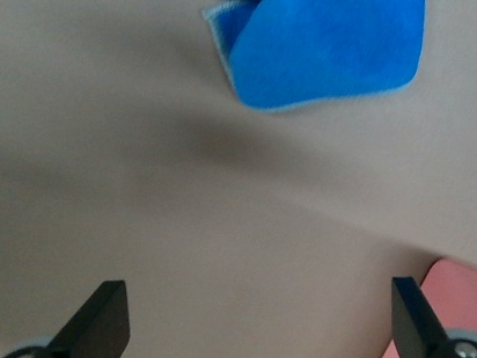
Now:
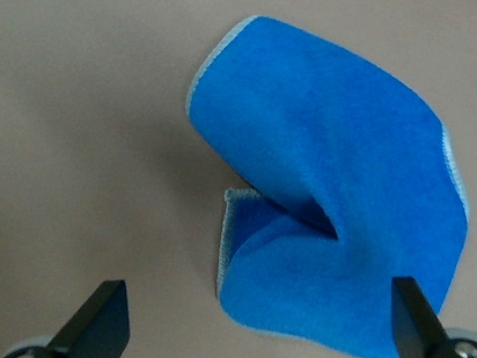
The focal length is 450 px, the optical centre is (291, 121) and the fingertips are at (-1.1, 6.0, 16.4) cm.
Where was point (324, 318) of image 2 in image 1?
[313, 61]
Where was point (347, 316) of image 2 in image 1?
[328, 50]
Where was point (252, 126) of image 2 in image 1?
out of view
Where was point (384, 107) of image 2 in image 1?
out of view
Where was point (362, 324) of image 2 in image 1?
[346, 54]
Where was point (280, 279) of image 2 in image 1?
[262, 44]
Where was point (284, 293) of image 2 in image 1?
[271, 55]
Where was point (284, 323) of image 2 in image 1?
[291, 89]
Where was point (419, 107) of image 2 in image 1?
out of view
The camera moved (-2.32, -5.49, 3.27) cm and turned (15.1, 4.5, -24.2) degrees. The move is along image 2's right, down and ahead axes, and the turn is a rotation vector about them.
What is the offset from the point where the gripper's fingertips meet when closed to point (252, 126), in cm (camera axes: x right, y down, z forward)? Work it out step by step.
Match in image 1: out of view, so can't triangulate
Depth ~ 22.8 cm
Right of the camera = (x - centre x) * depth / focal length = (252 - 291) * 22.8 / 450 = -2.0 cm
Down from the camera = (y - centre y) * depth / focal length = (126 - 121) * 22.8 / 450 = 0.3 cm
From the fingertips = (right, down, depth) - fingertips = (-2.0, 0.3, 22.8) - (-1.1, 6.0, 16.4) = (-0.9, -5.7, 6.4) cm
Between the fingers? no
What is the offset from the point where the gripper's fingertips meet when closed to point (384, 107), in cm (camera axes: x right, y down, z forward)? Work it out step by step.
Match in image 1: out of view, so can't triangulate
Depth ~ 24.1 cm
Right of the camera = (x - centre x) * depth / focal length = (384 - 291) * 24.1 / 450 = 5.0 cm
Down from the camera = (y - centre y) * depth / focal length = (107 - 121) * 24.1 / 450 = -0.7 cm
From the fingertips = (right, down, depth) - fingertips = (5.0, -0.7, 24.1) - (-1.1, 6.0, 16.4) = (6.1, -6.7, 7.7) cm
Between the fingers? no
